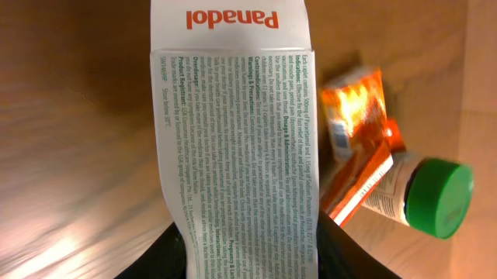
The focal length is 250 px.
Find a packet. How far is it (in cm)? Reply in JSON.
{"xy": [231, 54], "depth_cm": 7.2}
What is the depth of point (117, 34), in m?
0.139
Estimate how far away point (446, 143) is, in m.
0.381
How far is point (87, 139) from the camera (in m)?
0.140
